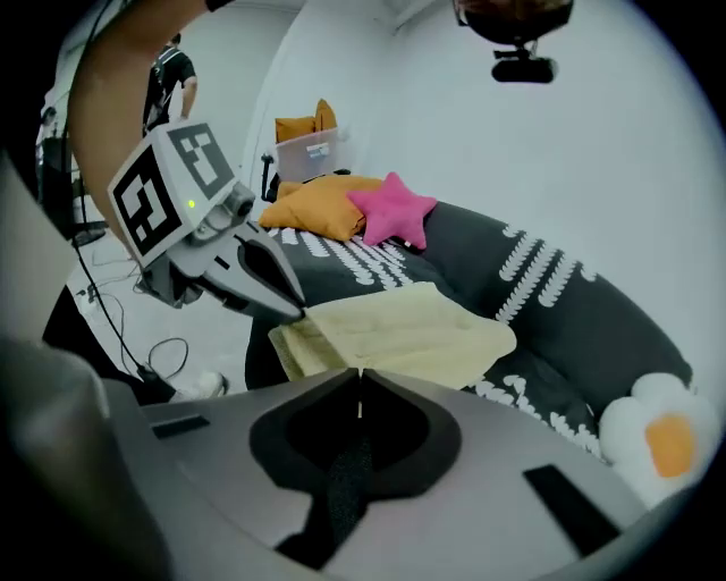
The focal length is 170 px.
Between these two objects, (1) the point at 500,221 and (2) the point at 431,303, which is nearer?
(2) the point at 431,303

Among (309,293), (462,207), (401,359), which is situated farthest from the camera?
(462,207)

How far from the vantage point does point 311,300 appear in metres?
0.286

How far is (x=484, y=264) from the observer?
1.571 feet

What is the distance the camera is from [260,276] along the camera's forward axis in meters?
0.166

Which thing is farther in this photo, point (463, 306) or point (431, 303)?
point (463, 306)

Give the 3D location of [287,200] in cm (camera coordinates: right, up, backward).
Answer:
(-27.9, 31.1, -55.2)

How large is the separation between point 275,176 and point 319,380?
55.09 inches

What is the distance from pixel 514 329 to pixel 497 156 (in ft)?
2.097

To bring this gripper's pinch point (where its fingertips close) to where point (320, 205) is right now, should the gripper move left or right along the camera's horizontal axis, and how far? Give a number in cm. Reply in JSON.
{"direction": "left", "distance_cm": 14.0}

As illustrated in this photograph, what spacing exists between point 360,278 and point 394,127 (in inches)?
53.78

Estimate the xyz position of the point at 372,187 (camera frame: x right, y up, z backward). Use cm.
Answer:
(3.6, 42.4, -67.7)

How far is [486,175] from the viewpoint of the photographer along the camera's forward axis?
0.518m

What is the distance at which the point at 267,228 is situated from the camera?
1.916 ft

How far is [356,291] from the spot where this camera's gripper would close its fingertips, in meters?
0.239

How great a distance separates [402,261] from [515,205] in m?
0.455

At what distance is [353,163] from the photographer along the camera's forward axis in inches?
54.02

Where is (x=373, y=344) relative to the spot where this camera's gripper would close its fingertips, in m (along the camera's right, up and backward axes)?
(0.019, -0.024, -0.110)

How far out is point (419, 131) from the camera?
2.664 ft

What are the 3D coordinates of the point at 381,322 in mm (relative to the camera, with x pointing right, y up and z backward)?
(27, -58, -261)

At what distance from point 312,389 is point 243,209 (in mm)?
145

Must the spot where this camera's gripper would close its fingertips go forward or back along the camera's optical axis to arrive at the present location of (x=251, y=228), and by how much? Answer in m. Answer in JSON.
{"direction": "forward", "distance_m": 0.044}

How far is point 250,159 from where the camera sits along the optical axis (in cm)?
112.4

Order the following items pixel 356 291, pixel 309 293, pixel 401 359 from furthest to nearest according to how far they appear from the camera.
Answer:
1. pixel 356 291
2. pixel 309 293
3. pixel 401 359

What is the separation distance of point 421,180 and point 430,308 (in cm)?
79.7

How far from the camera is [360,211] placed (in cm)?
63.2

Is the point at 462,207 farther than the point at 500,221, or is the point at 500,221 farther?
the point at 462,207
